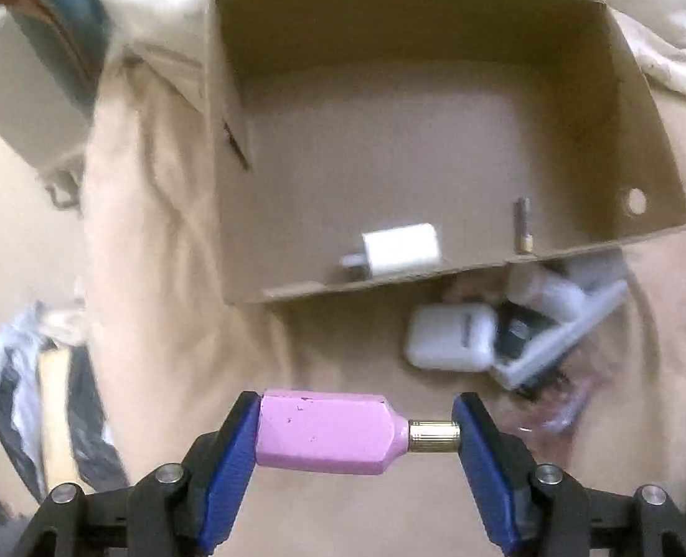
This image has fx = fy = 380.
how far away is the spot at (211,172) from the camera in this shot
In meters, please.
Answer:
That's 0.155 m.
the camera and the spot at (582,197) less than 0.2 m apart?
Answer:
No.
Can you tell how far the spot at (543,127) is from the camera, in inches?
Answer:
Looks like 10.9 in.
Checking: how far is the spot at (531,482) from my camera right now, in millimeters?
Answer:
About 66 mm.
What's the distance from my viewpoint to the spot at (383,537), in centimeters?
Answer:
Depth: 19.5 cm.
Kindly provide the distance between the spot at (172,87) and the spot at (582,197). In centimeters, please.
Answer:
Roughly 39.8 cm in a straight line.
